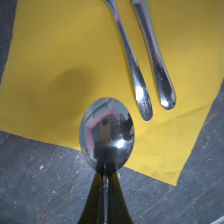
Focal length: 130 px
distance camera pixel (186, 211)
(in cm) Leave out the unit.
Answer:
19.0
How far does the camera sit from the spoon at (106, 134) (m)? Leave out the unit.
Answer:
0.080
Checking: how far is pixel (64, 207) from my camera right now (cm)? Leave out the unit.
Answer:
15.4
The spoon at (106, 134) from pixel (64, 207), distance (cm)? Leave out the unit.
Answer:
13.4
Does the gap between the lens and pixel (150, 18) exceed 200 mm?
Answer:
Nope
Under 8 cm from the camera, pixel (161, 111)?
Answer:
Nope
